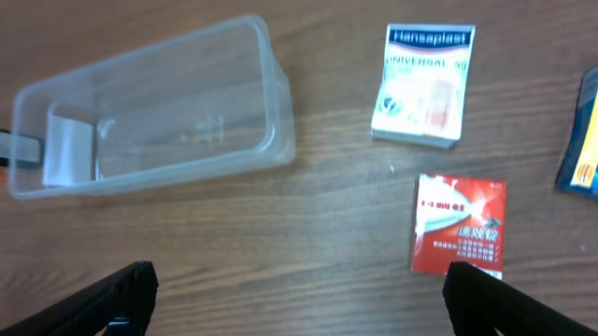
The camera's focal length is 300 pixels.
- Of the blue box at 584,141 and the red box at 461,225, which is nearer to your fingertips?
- The red box
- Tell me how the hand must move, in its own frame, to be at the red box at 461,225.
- 14.0 cm right; 8.2 cm down; 14.3 cm forward
